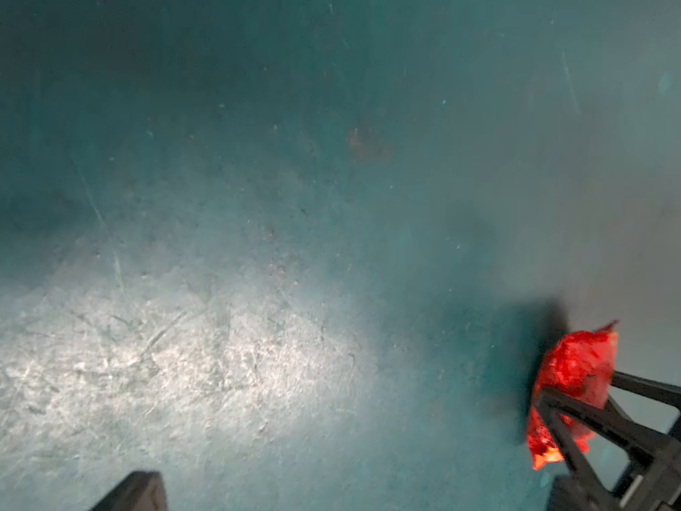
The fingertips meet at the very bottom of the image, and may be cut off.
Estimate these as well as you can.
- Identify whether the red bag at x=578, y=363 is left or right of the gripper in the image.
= right
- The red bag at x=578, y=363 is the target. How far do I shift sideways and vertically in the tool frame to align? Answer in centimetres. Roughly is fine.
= right: 14, down: 11
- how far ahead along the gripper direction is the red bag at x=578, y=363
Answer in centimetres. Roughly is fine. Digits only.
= 16
